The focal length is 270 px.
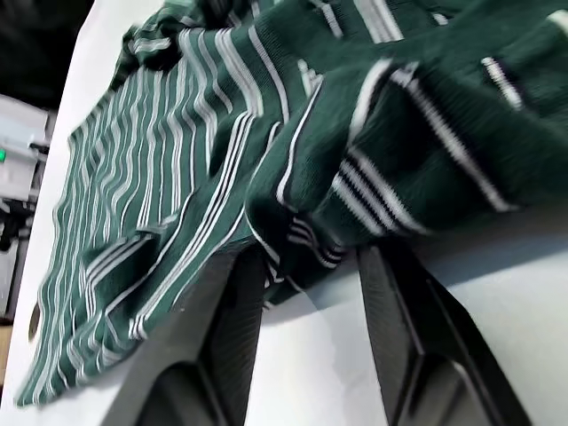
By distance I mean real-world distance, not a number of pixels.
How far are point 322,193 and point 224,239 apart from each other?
0.074m

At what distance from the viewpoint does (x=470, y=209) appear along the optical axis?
66 mm

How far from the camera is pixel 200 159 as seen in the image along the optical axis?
6.41 inches

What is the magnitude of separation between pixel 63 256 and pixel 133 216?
6.11 inches

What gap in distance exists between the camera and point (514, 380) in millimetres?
73

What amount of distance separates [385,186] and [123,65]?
343 mm

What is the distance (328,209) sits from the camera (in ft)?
0.231

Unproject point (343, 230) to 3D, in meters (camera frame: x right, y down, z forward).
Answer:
(0.014, 0.001, 0.074)

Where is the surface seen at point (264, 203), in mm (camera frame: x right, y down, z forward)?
(-8, -7, 82)

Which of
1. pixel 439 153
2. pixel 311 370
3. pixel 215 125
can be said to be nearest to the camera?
pixel 439 153

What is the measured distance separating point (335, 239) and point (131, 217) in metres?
0.191

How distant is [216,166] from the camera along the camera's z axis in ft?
0.484

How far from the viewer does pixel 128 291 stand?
159 millimetres

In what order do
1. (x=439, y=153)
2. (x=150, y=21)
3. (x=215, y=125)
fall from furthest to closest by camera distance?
1. (x=150, y=21)
2. (x=215, y=125)
3. (x=439, y=153)

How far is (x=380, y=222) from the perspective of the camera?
0.070 metres

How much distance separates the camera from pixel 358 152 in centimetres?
6.3

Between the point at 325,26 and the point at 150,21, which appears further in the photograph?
the point at 150,21

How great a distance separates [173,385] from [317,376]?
6.5cm

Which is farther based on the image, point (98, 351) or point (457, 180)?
point (98, 351)

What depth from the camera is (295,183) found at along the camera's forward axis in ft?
0.235

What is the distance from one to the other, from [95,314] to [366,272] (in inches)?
7.27

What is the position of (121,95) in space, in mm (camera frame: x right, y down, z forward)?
(-189, -146, 297)
